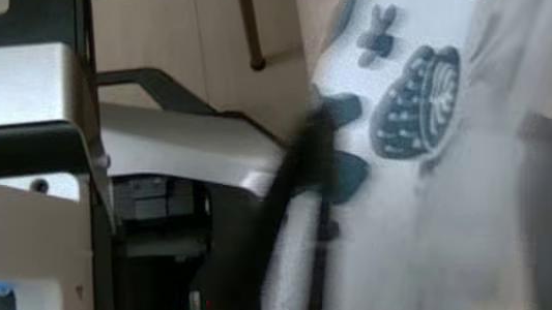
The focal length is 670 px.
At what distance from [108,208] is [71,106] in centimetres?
7.8

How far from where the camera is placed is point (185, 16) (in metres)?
1.163

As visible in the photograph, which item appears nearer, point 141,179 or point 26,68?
point 26,68

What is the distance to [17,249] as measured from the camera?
1.136ft

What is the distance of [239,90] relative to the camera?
3.665 feet

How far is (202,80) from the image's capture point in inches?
44.57

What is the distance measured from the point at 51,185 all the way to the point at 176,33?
0.749m

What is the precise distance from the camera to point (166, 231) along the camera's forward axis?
88.0cm

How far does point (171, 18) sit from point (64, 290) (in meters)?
0.827

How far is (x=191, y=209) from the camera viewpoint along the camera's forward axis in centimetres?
86.2

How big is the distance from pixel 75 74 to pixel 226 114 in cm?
40.8

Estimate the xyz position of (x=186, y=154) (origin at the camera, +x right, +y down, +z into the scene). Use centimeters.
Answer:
(-10.2, -0.1, 82.7)

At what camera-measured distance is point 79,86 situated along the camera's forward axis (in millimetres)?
464

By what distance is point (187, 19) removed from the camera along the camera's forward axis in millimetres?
1162

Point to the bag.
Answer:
[434,29]

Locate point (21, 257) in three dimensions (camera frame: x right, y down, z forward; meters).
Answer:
(-0.123, 0.051, 0.351)
